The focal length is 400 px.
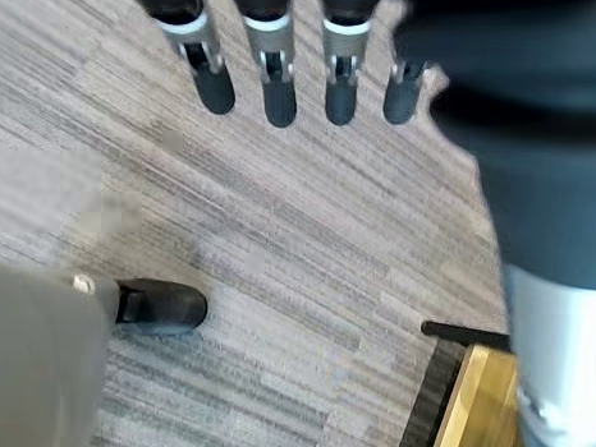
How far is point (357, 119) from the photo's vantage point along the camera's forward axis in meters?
0.74

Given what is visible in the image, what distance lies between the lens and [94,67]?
1.979 feet

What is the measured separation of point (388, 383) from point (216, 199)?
425 mm

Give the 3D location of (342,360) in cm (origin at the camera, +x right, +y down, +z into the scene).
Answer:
(7.4, 22.9, 65.7)

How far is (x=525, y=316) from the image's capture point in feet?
0.33

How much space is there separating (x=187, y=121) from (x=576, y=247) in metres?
0.62

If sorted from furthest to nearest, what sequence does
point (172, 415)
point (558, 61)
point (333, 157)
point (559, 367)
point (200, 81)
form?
point (333, 157), point (172, 415), point (200, 81), point (559, 367), point (558, 61)

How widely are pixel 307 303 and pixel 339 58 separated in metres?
0.54

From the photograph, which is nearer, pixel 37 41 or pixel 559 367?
pixel 559 367

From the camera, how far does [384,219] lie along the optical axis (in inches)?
28.64

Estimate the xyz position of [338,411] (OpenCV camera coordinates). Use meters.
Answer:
(0.066, 0.307, 0.641)

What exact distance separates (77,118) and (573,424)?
0.65m

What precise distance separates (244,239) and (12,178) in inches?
12.60

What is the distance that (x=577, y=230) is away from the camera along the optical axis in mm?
75

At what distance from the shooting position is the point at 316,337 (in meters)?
0.65

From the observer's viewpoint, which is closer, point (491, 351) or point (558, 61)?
point (558, 61)

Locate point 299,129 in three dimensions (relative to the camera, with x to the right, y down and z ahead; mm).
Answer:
(4, -164, 699)

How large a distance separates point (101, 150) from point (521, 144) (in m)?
0.62

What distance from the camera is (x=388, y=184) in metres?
0.74

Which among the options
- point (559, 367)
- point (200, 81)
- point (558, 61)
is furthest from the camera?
point (200, 81)

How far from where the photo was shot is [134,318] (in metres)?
0.52

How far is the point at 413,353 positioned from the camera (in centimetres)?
70.1
